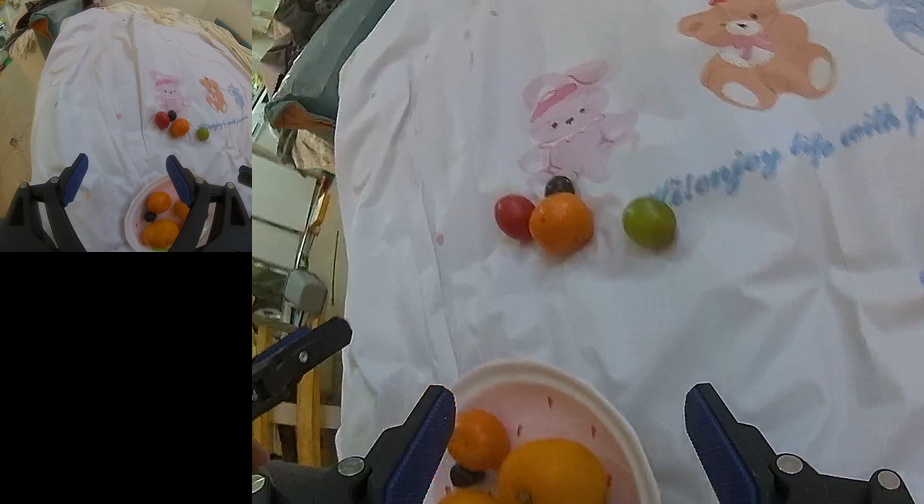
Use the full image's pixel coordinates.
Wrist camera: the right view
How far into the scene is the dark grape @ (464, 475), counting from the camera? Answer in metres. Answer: 0.240 metres
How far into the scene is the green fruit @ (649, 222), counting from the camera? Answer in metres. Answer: 0.217 metres
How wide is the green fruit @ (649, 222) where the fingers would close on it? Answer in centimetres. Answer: 3.3 centimetres
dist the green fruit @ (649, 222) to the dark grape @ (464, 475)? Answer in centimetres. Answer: 21.3 centimetres
